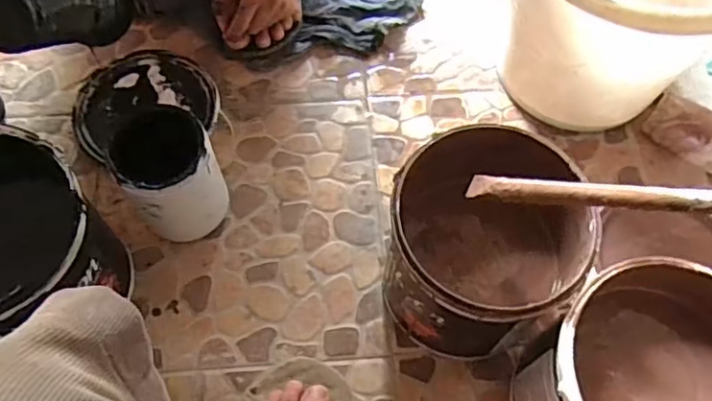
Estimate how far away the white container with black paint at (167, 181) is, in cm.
66.1
